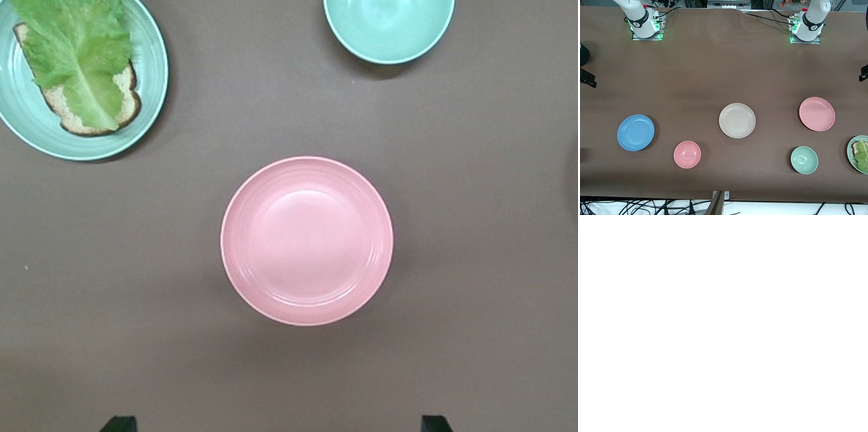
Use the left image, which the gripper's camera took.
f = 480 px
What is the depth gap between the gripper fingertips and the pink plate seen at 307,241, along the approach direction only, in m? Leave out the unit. 0.411
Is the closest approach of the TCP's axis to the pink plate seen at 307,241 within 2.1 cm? No
